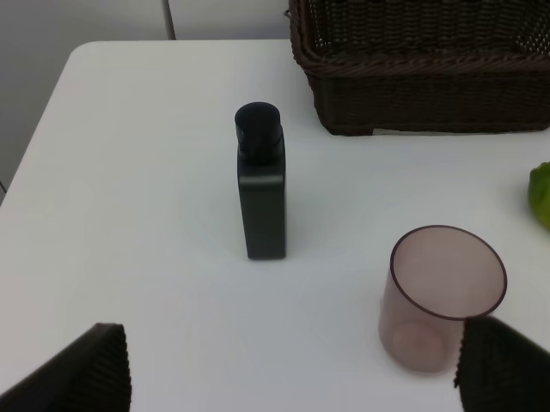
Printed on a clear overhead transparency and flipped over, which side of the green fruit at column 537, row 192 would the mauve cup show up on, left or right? Right.
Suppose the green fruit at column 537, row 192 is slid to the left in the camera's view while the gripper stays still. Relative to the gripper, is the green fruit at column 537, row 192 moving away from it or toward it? Toward it.
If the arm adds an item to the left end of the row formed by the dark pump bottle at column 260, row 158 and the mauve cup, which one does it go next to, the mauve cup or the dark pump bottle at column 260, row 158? The dark pump bottle.
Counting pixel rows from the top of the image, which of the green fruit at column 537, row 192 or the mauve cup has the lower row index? The green fruit.
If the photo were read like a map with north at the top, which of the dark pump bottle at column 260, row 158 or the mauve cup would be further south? The mauve cup.
